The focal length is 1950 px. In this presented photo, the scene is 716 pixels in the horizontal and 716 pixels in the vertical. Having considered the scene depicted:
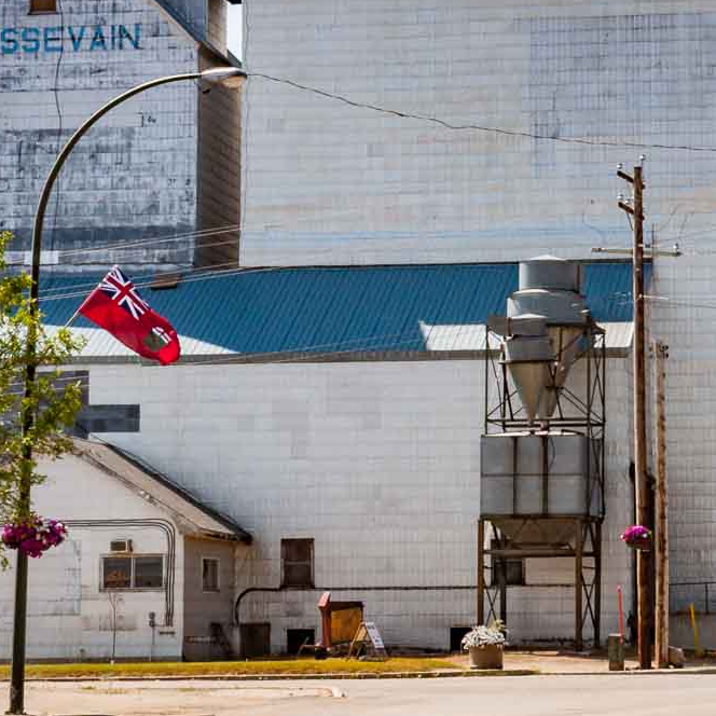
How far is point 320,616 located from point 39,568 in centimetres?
700

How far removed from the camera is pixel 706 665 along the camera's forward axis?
42821mm

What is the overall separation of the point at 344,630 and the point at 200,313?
11.2m

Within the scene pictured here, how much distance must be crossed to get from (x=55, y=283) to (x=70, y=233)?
6.35ft

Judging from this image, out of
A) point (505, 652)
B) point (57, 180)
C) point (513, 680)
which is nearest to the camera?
point (513, 680)

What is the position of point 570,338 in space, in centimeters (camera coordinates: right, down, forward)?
(537, -50, 4912)

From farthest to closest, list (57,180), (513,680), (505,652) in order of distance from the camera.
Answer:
(57,180)
(505,652)
(513,680)

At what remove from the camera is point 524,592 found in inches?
1948

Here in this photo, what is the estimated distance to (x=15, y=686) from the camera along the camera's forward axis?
2616cm

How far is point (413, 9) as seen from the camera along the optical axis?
5698 centimetres

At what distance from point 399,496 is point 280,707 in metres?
23.1

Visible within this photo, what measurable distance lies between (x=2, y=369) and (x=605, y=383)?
25948mm

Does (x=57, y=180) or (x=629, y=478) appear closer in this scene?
(x=629, y=478)

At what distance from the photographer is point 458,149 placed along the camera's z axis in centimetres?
5590

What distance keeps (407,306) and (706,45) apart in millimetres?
11438

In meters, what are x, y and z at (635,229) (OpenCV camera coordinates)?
(5.86, -2.72, 40.99)

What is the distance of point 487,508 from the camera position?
47.8m

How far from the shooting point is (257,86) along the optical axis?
57000 mm

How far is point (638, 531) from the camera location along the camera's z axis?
41.1m

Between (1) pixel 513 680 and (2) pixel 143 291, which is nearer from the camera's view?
(1) pixel 513 680

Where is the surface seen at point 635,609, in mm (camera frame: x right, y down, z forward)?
(6951, 6307, 48789)

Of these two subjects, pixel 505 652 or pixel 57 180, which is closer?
pixel 505 652

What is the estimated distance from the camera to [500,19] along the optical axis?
56281 millimetres
